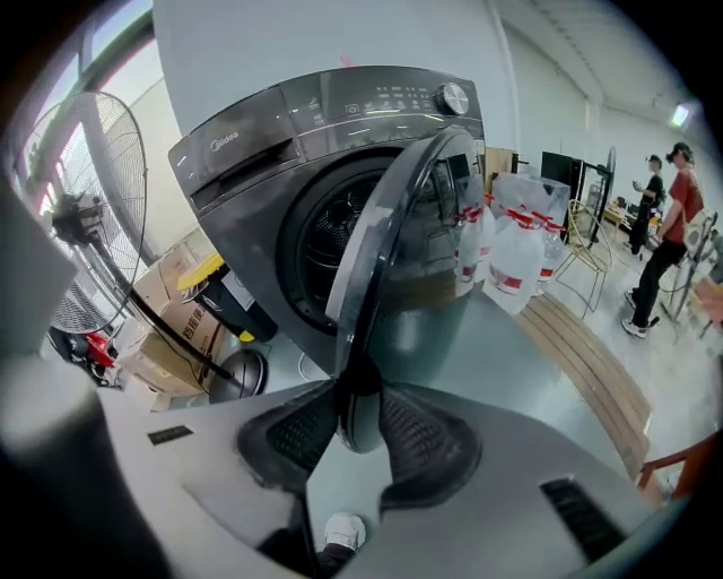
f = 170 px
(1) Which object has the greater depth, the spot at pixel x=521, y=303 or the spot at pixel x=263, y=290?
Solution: spot at pixel x=521, y=303
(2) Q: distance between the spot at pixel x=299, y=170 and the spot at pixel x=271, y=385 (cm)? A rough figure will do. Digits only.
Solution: 89
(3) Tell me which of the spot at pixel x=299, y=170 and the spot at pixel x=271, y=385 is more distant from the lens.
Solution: spot at pixel x=271, y=385
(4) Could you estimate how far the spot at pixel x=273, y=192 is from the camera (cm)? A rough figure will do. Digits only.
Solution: 22
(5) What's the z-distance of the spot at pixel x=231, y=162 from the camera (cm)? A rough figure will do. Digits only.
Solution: 17
